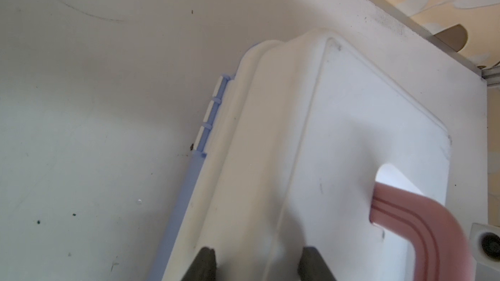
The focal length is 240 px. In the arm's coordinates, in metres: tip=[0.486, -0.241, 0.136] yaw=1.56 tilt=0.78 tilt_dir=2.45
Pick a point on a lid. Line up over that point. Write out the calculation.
Lid: pixel (361, 134)
Spot straight below the gripper: (256, 263)
Offset right in the image ≈ 0.047 m
Offset up in the image ≈ 0.048 m
Image right, in the arm's axes = (cos(yaw), sin(yaw)) = (cos(1.56), sin(1.56)) = (0.011, 1.000)
Image up, in the arm's axes = (-sin(yaw), cos(yaw)) = (-1.000, 0.011)
Move = offset right × image right + offset up × image up = 0.047 × (0.011, 1.000) + 0.048 × (-1.000, 0.011) = (-0.047, 0.048) m
Target = tip + move = (0.486, -0.241) + (-0.047, 0.048) = (0.439, -0.193) m
Distance to move = √((-0.047)² + 0.048²) = 0.067 m
Lined up before the move (within 0.02 m)? 0.067 ≥ 0.02, so no
